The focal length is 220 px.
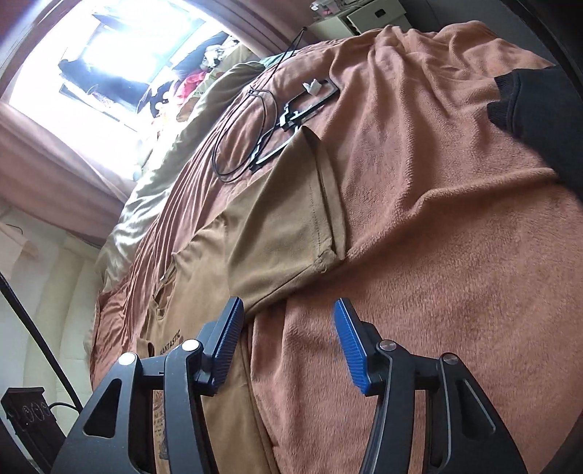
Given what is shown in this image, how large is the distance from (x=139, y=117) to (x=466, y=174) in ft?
7.439

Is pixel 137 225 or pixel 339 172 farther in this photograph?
pixel 137 225

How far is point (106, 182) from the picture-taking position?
3.588ft

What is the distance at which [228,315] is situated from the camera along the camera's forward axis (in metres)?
0.107

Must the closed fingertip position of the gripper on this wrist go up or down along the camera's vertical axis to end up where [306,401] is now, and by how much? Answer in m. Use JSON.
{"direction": "down", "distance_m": 0.085}

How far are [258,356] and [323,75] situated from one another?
467 mm

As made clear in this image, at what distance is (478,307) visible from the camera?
98 mm

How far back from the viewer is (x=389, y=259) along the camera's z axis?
0.507ft

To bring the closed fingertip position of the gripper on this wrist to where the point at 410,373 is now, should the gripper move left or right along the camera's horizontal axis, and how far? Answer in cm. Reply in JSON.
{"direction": "right", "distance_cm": 4.0}

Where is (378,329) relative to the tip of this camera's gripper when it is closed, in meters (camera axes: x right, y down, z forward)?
(0.060, 0.019, 0.012)

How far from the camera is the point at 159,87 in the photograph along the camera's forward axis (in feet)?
4.443

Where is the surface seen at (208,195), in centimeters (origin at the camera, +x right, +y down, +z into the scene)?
(-18.2, -11.7, 48.5)

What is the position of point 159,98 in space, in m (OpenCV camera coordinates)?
(-1.111, -1.273, 1.405)

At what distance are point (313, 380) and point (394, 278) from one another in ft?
0.323

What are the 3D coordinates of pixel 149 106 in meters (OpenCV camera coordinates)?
(-1.228, -1.244, 1.435)

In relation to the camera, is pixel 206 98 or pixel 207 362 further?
pixel 206 98

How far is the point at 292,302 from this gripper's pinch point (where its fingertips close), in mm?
73

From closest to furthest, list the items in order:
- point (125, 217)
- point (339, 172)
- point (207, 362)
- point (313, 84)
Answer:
point (207, 362), point (339, 172), point (313, 84), point (125, 217)

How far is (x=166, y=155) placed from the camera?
2.957 ft

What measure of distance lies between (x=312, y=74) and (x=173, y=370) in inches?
19.49

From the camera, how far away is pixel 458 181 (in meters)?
0.132

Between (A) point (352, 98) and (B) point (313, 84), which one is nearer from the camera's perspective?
(A) point (352, 98)

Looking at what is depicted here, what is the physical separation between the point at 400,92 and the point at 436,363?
256mm

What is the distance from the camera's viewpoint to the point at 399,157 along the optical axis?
0.573 ft

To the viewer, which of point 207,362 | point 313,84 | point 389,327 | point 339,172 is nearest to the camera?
point 207,362

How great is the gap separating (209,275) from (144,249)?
2.070 feet

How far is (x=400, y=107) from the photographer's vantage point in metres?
0.185
